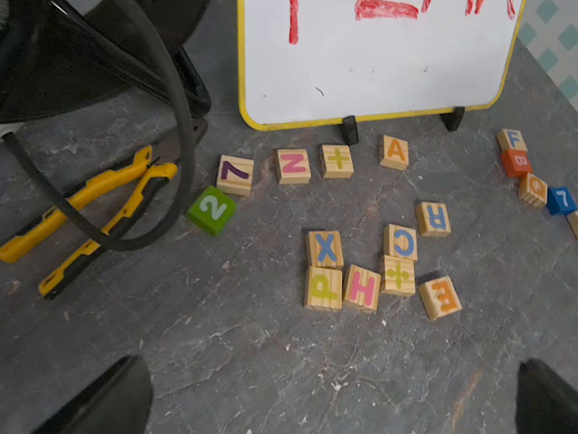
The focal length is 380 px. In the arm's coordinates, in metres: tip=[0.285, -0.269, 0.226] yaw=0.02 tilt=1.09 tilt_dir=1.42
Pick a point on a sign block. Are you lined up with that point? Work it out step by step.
Sign block: pixel (401, 239)
Going straight down, the gripper lands at: (233, 415)
Gap right in the picture ~ 0.137 m
Gap up in the picture ~ 0.136 m
Picture right, in the arm's axes = (cos(yaw), sin(yaw)) = (cos(0.02), sin(0.02)) = (1.000, 0.020)
Picture up, in the arm's axes = (-sin(yaw), cos(yaw)) = (-0.020, 1.000)
Move = gap right * picture right + gap up * picture up = 0.137 * (1.000, 0.020) + 0.136 * (-0.020, 1.000) = (0.134, 0.139) m
New position = tip + move = (0.285, -0.269) + (0.134, 0.139) = (0.419, -0.130) m
Length of the move = sqrt(0.134**2 + 0.139**2) = 0.193 m
Lined up (within 0.02 m)? 0.193 >= 0.02, so no
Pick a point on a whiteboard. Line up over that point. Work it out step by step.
Whiteboard: pixel (345, 44)
Going straight down, the gripper lands at: (233, 415)
Gap right in the picture ~ 0.055 m
Gap up in the picture ~ 0.282 m
Picture right, in the arm's axes = (cos(yaw), sin(yaw)) = (cos(0.02), sin(0.02)) = (1.000, 0.020)
Picture up, in the arm's axes = (-sin(yaw), cos(yaw)) = (-0.020, 1.000)
Move = gap right * picture right + gap up * picture up = 0.055 * (1.000, 0.020) + 0.282 * (-0.020, 1.000) = (0.049, 0.283) m
New position = tip + move = (0.285, -0.269) + (0.049, 0.283) = (0.334, 0.014) m
Length of the move = sqrt(0.049**2 + 0.283**2) = 0.287 m
Lined up already (within 0.02 m)? 0.287 >= 0.02, so no
